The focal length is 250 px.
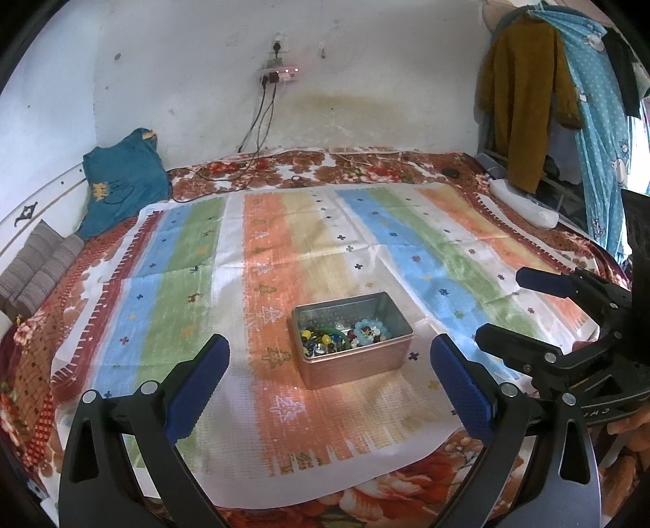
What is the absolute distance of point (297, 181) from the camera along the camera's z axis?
35.66 inches

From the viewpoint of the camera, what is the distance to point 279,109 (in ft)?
3.065

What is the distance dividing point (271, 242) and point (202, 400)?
0.513 metres

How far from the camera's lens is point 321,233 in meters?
0.604

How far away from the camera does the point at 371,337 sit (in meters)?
0.357

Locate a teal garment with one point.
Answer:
(121, 182)

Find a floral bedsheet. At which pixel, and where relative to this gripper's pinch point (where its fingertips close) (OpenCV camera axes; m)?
[365,162], offset (0.163, -0.508, 0.910)

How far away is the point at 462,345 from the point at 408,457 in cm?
21.7

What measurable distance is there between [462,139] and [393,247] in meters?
1.120

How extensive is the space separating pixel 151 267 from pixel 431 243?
687 millimetres

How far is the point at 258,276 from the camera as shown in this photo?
471mm

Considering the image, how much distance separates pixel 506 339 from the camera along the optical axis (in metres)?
0.103

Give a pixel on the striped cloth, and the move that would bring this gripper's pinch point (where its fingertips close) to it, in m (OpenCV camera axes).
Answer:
[284,252], offset (-0.098, -0.069, 0.406)

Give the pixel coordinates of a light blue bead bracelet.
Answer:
(372, 331)

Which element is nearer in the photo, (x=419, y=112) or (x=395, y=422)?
(x=395, y=422)

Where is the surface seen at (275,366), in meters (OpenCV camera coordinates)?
(-0.074, 0.133, 0.315)

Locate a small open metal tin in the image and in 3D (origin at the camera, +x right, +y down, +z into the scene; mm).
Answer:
[358,367], at (35, 123, 290)

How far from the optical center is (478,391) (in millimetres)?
65

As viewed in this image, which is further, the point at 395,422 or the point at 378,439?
the point at 395,422

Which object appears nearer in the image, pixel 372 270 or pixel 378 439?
pixel 378 439

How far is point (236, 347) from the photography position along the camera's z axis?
1.084 feet

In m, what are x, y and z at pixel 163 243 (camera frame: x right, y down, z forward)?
(-0.438, -0.064, 0.552)
